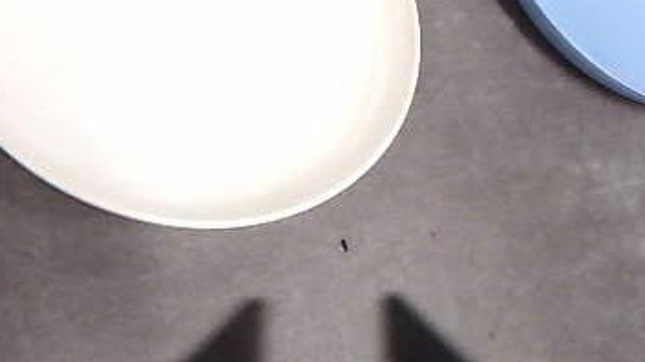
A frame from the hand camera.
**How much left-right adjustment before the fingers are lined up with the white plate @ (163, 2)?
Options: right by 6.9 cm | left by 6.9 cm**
left by 6.9 cm

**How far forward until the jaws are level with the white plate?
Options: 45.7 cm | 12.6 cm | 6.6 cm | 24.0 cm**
24.0 cm

